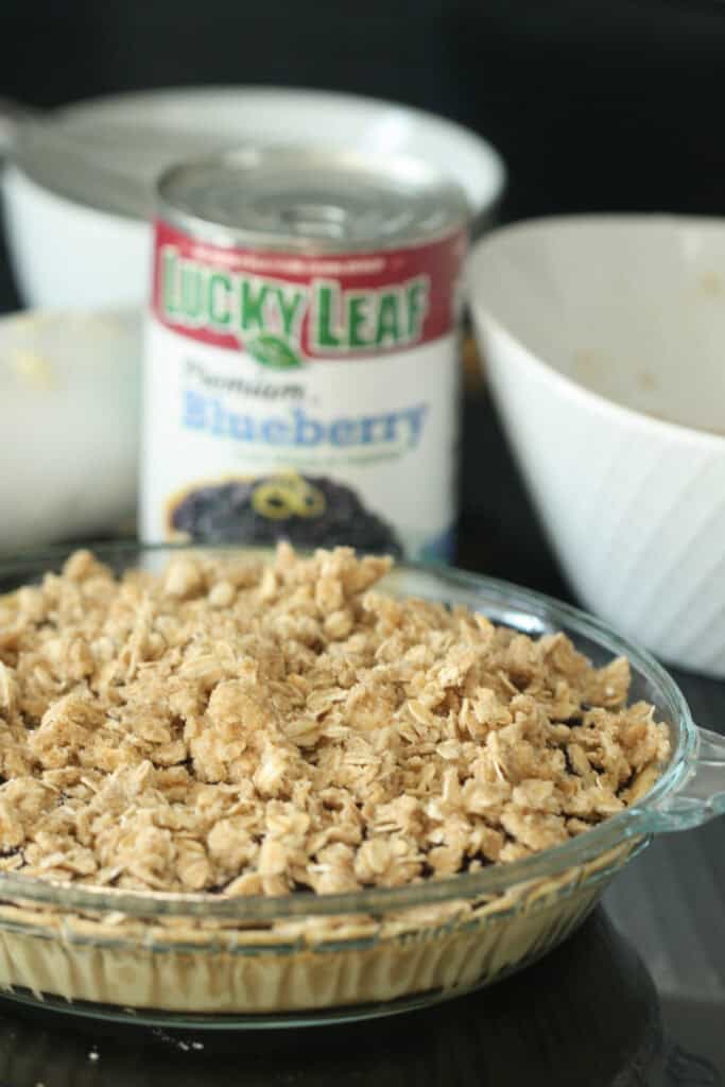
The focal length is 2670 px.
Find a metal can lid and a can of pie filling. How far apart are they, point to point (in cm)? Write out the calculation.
Metal can lid: at (312, 199), depth ≈ 73.6 cm
Can of pie filling: at (304, 354), depth ≈ 71.1 cm
Offset in the image plane ≈ 4.4 cm
Depth offset = 73.6 - 71.1 = 2.5 cm
Distance = sqrt(offset in the image plane^2 + depth offset^2) = sqrt(4.4^2 + 2.5^2) = 5.1 cm
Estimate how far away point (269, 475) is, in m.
0.722
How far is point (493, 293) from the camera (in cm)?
77.0
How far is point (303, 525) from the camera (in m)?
0.726
